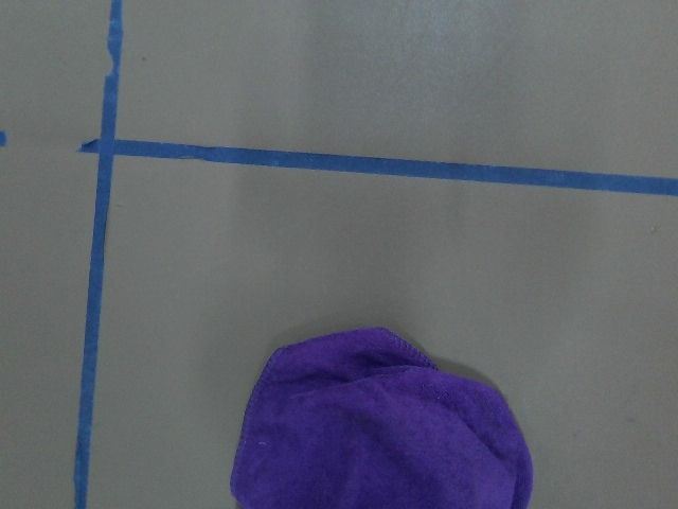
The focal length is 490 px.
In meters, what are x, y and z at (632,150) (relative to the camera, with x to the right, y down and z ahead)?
(0.171, -0.060, 0.286)

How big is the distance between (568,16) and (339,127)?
0.149 m

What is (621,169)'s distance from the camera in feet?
0.941

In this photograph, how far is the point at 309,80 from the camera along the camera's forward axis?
0.304 meters

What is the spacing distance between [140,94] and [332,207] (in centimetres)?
14.4

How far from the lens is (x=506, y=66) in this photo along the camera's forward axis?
0.291 m

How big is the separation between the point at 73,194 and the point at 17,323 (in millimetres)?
96

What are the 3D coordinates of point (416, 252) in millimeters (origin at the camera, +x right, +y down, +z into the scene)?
(47, 0, 301)

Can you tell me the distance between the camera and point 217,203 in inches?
12.31

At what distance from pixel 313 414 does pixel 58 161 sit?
0.763 feet

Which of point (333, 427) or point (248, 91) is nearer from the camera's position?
point (333, 427)

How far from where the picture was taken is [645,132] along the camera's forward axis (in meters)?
0.285

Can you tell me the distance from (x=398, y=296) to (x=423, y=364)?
4.3cm

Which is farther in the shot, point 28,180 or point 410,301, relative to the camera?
point 28,180

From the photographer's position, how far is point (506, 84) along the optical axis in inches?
11.49

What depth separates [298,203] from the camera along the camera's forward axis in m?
0.307

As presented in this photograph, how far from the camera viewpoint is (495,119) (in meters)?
0.293

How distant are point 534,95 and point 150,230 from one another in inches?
9.92

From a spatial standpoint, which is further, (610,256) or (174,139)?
(174,139)

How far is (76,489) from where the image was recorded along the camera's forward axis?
32.9cm

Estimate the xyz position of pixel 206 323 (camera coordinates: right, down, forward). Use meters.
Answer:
(-0.087, 0.046, 0.317)
